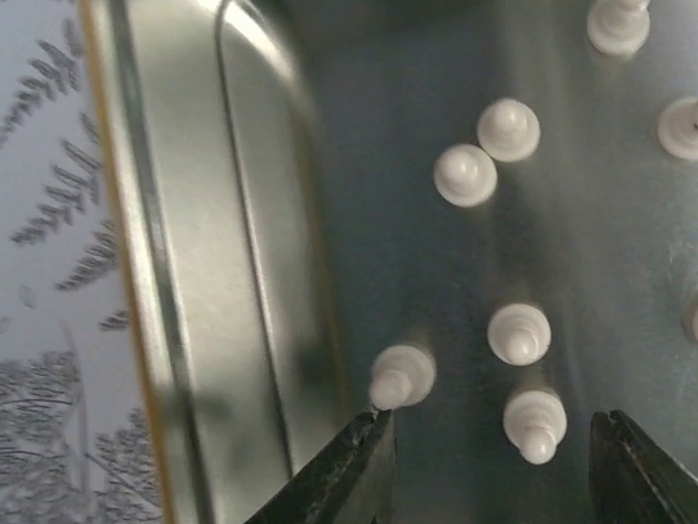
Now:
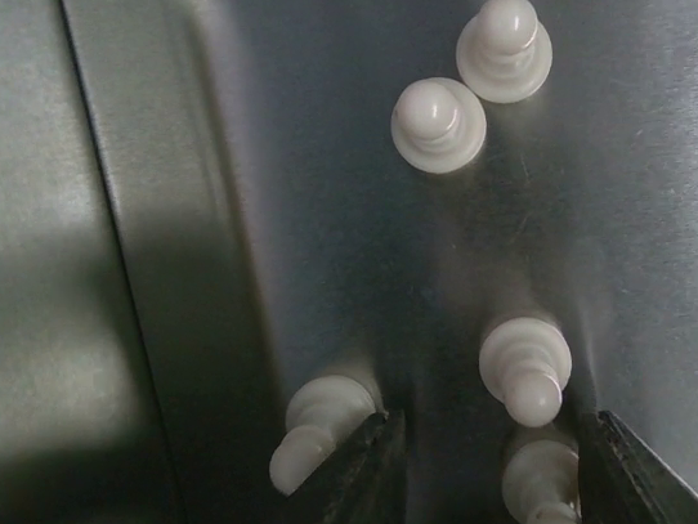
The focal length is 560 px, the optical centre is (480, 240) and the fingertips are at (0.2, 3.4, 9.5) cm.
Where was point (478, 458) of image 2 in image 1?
[489, 402]
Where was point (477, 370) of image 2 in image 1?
[486, 338]
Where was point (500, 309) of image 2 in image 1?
[503, 297]
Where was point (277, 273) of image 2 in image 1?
[352, 270]
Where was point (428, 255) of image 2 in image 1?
[456, 260]
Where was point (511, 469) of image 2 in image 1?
[510, 408]
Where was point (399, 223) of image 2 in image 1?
[437, 238]
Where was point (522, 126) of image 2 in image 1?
[520, 177]
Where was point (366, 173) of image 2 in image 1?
[415, 204]
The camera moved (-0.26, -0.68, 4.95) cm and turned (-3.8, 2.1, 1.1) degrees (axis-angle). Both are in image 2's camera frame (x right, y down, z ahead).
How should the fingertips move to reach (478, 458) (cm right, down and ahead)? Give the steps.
Match in image 1: (489, 402)
Lens distortion: small
With the camera's turn undone = (489, 402) rotated by (3.8, -2.1, -1.1) degrees = (471, 362)
Disparity in y = 362 - 458 = -96 px
Pixels from centre = 362 - 240 = 122 px
Depth = (focal length * move down - pixels from centre * move ahead) / disparity = (560 * (-0.68) - 122 * 4.95) / (-96) = (-380.8 - 603.9) / (-96) = -984.7 / (-96) = 10.3 cm
Right of the camera = (x - centre x) * depth / focal length = (478 - 480) * 10.3 / 560 = 0.0 cm
Down from the camera = (y - centre y) * depth / focal length = (458 - 240) * 10.3 / 560 = 4.0 cm
From the fingertips = (right, down, depth) - fingertips = (0.0, 4.0, 10.3) - (0.2, 3.4, 9.5) = (-0.2, 0.6, 0.8) cm
Is that point where the fingertips would close? yes
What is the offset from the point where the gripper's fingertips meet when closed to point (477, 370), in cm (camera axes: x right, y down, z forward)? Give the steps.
Match in image 1: (486, 338)
Lens distortion: small
With the camera's turn undone = (486, 338) rotated by (3.8, -2.1, -1.1) degrees = (467, 300)
Disparity in y = 300 - 370 = -70 px
Pixels from centre = 300 - 240 = 60 px
Depth = (focal length * move down - pixels from centre * move ahead) / disparity = (560 * (-0.68) - 60 * 4.95) / (-70) = (-380.8 - 297) / (-70) = -677.8 / (-70) = 9.7 cm
Right of the camera = (x - centre x) * depth / focal length = (477 - 480) * 9.7 / 560 = -0.1 cm
Down from the camera = (y - centre y) * depth / focal length = (370 - 240) * 9.7 / 560 = 2.3 cm
From the fingertips = (right, down, depth) - fingertips = (-0.1, 2.3, 9.7) - (0.2, 3.4, 9.5) = (-0.3, -1.1, 0.2) cm
Is that point where the fingertips would close? maybe
